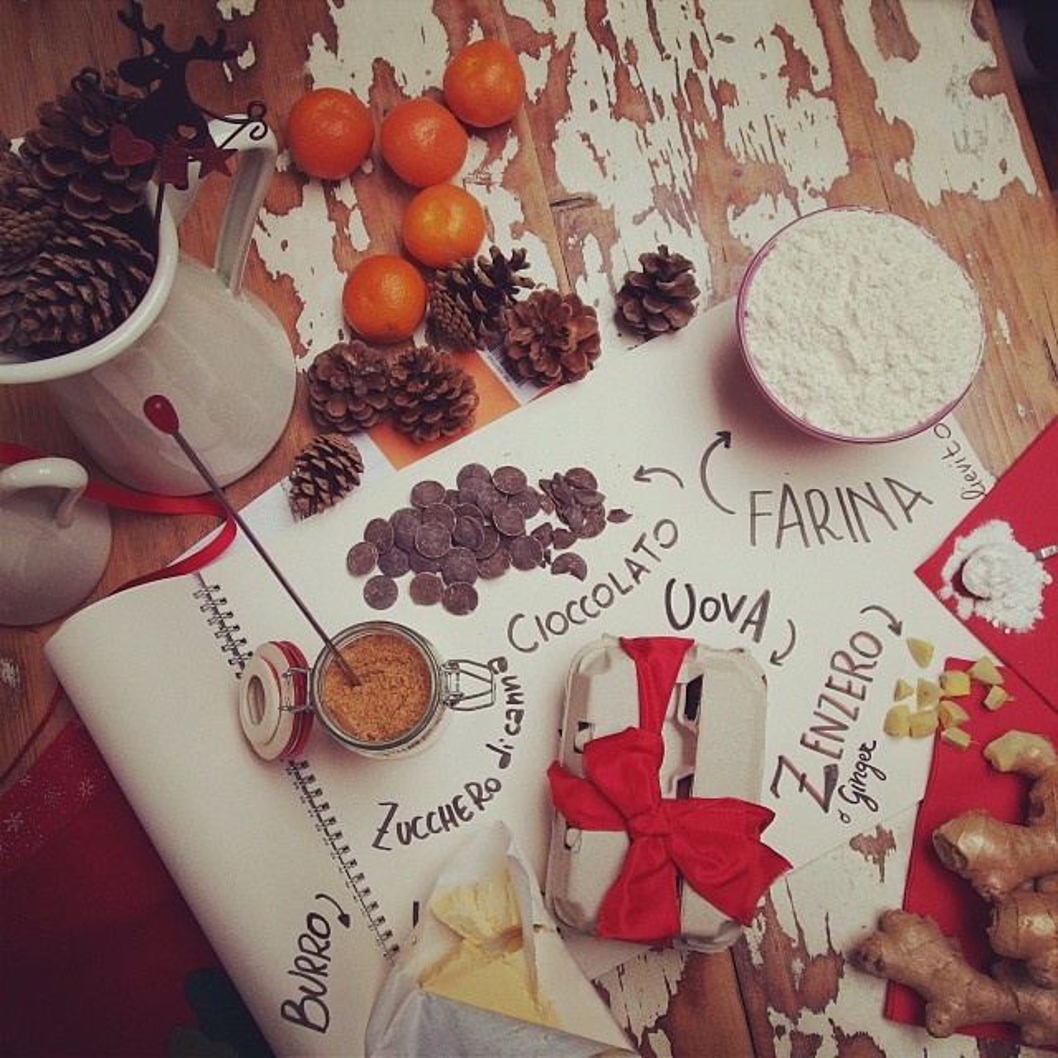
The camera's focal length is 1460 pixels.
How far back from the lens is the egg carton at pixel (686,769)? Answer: 714 mm
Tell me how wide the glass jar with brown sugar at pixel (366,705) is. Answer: 64 mm
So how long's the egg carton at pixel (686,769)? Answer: 149 mm
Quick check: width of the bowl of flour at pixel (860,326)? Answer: 126 mm
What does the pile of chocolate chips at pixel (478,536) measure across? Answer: 60 mm
